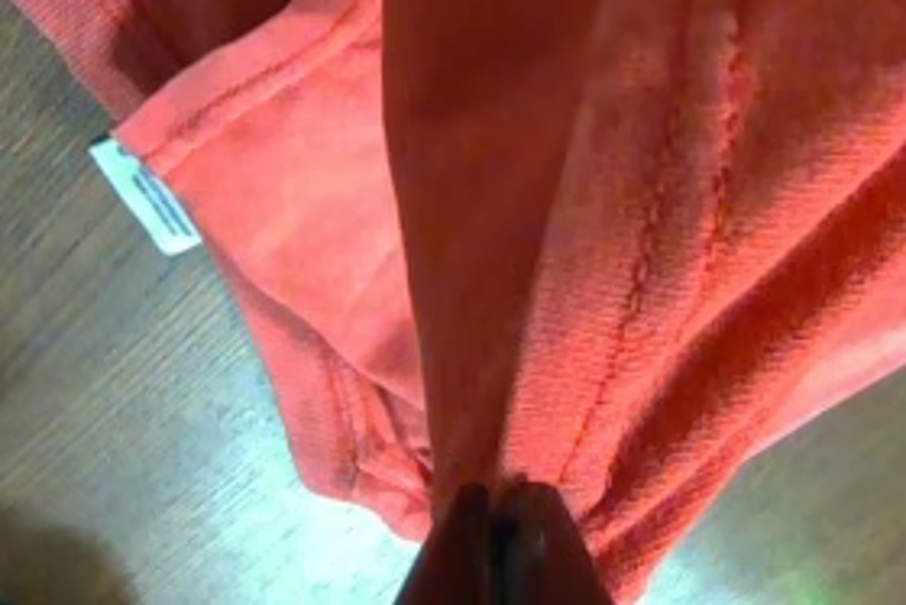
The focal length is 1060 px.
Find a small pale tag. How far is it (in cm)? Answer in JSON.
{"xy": [140, 192], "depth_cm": 24.5}
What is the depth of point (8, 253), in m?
0.248
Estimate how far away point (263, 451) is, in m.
0.291
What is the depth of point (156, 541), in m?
0.303
